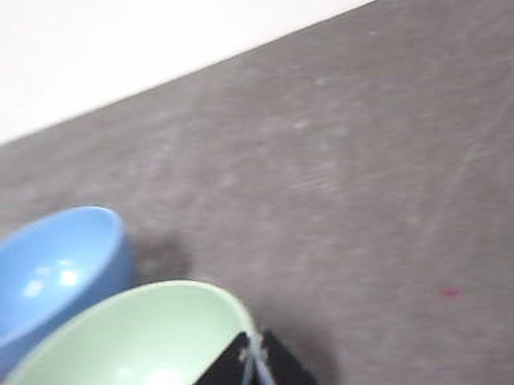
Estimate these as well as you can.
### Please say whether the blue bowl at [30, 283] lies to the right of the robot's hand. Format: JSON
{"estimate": false}

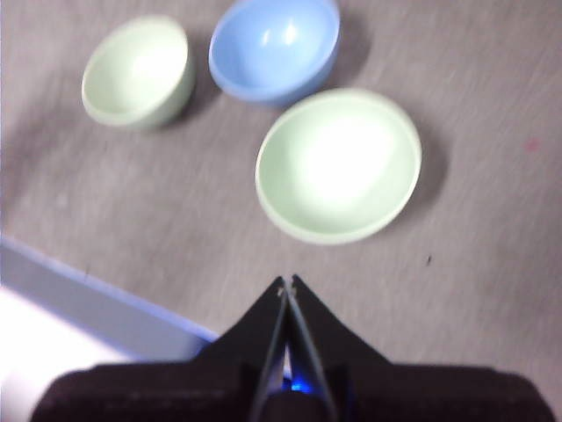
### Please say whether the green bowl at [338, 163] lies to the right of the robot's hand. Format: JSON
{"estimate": true}

